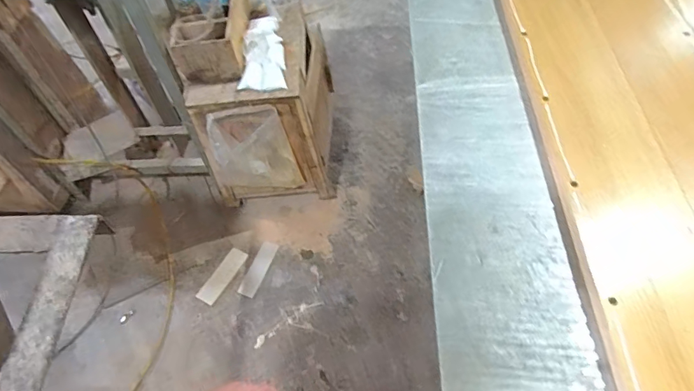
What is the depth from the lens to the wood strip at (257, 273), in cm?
155.6
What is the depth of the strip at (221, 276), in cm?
153.8
